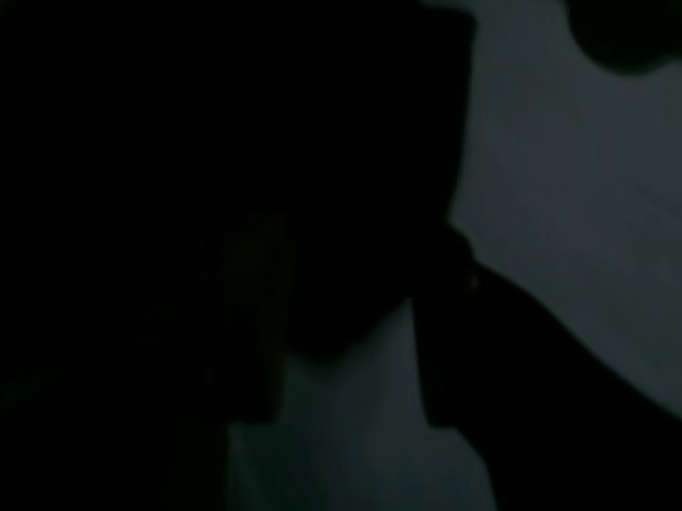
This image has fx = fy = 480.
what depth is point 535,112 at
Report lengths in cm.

Roughly 25.2 centimetres from the viewpoint.

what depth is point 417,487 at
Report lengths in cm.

Roughly 20.4 centimetres from the viewpoint.

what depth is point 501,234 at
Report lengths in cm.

Roughly 23.5 centimetres from the viewpoint.

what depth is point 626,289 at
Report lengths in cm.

Roughly 23.5 centimetres from the viewpoint.

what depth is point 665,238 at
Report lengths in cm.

Roughly 24.3 centimetres from the viewpoint.

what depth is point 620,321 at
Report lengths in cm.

Roughly 23.1 centimetres from the viewpoint.

